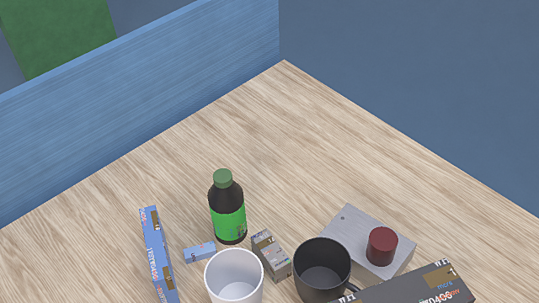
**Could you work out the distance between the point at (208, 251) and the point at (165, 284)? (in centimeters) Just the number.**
11.3

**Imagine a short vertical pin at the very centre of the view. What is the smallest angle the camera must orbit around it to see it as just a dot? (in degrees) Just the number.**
43

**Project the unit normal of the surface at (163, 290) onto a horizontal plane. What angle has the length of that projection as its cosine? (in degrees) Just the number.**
0

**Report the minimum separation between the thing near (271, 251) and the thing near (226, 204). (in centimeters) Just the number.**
2.6

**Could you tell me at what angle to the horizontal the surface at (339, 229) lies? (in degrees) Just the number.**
0

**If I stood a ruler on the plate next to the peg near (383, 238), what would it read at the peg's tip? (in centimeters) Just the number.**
4.6

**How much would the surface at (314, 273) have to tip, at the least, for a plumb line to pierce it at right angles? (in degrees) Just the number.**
0

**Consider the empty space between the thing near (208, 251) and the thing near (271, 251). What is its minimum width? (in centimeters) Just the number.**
5.8

